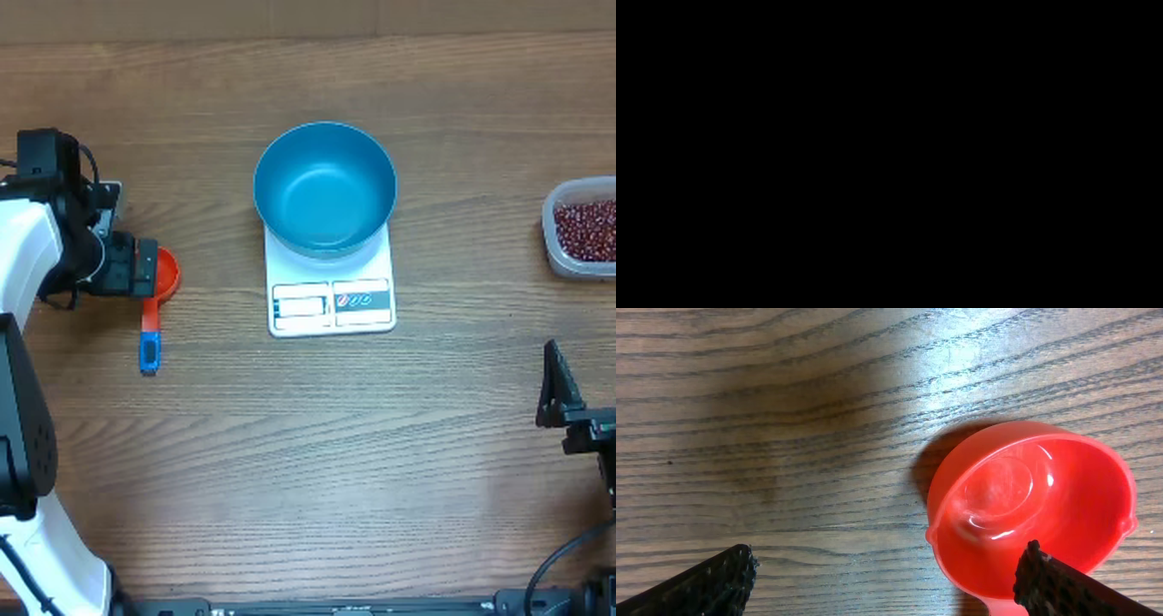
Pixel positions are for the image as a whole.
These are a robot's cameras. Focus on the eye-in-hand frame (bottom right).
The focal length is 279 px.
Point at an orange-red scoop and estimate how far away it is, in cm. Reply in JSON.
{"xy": [1035, 505], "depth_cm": 11.5}
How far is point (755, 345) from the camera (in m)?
0.10
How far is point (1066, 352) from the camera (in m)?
0.10
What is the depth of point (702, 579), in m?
0.07
